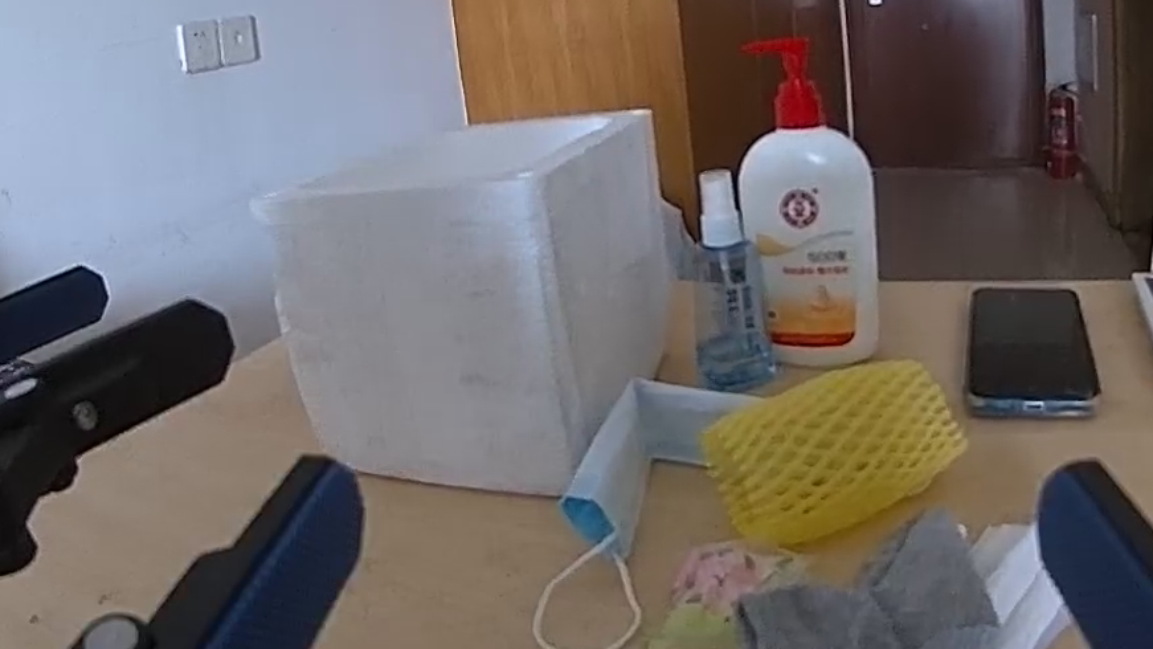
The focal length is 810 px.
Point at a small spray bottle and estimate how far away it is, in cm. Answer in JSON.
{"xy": [731, 303], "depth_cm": 46.8}
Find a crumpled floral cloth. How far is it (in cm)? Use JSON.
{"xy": [718, 621], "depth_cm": 26.0}
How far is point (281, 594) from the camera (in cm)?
7.8
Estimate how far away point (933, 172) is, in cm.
408.5
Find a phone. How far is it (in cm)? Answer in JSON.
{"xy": [1029, 350], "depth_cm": 45.3}
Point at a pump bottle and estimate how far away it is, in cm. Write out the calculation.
Pixel: (810, 257)
Opposite edges: (740, 210), (874, 193)
Apparent size = √((874 - 740)² + (210 - 193)²) = 135 px
Physical size ≈ 8.0 cm
Distance = focal length × physical size / apparent size = 810 × 8.0 / 135 = 48.0 cm
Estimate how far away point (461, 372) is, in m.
0.372
